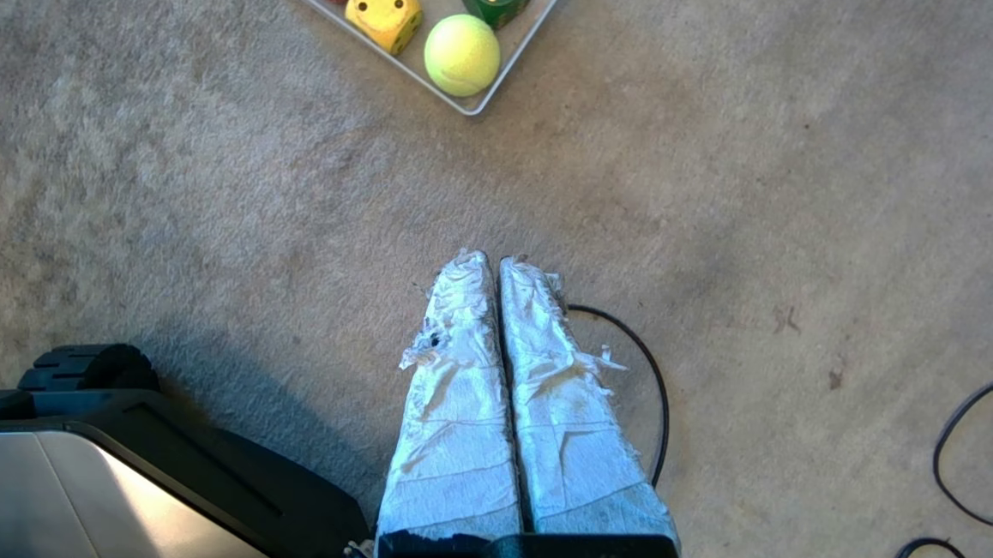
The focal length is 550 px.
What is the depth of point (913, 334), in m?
0.565
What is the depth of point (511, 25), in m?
0.494
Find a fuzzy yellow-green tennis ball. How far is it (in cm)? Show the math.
Location: (461, 45)
Edge pixels: (424, 56), (500, 56)
Apparent size = 500 - 424 = 76 px
Actual size ≈ 6.5 cm
Depth = focal length × actual size / apparent size = 550 × 6.5 / 76 = 47.0 cm
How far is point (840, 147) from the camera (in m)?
0.531
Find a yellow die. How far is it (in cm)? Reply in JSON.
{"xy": [396, 23], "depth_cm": 46.2}
